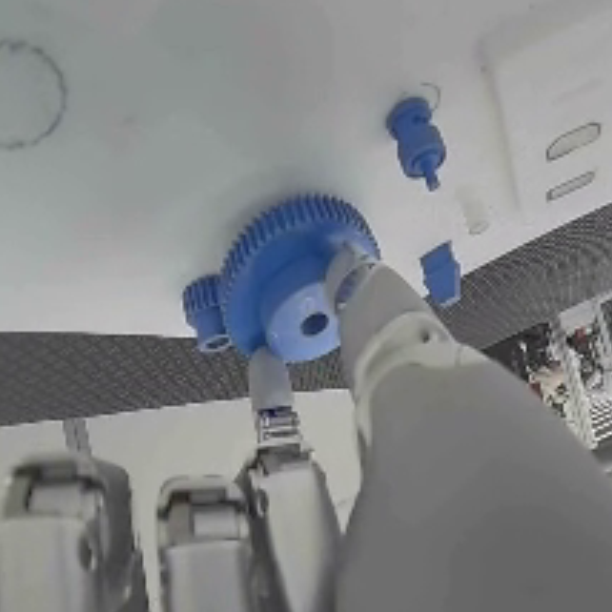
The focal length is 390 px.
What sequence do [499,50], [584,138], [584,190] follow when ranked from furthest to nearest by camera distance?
[584,190] → [584,138] → [499,50]

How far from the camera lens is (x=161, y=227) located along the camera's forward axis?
4.65 inches

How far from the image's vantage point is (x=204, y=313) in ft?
0.477

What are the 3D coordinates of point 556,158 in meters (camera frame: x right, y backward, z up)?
(0.102, -0.142, 0.056)

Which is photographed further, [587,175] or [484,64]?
[587,175]

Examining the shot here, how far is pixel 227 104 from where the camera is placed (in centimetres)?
9.1

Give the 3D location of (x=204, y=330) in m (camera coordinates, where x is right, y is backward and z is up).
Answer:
(-0.038, -0.145, -0.006)

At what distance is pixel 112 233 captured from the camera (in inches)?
4.35

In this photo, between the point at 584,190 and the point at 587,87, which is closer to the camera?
the point at 587,87

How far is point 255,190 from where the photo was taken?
0.122 m

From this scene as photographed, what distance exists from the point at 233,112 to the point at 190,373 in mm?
190

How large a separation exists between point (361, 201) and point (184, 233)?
0.209ft

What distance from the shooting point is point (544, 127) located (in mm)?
123

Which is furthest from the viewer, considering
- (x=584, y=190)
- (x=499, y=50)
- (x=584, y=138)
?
(x=584, y=190)

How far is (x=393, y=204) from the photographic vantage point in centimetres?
15.4

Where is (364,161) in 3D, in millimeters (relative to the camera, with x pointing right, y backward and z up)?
(18, -127, 39)

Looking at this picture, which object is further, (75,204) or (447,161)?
(447,161)

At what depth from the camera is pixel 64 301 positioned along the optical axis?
0.411 ft

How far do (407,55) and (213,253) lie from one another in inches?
3.25

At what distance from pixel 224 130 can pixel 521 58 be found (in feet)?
0.268

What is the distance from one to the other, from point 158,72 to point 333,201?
0.070m

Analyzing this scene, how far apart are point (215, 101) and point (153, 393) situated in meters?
0.217

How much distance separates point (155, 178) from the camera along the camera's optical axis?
3.99 inches
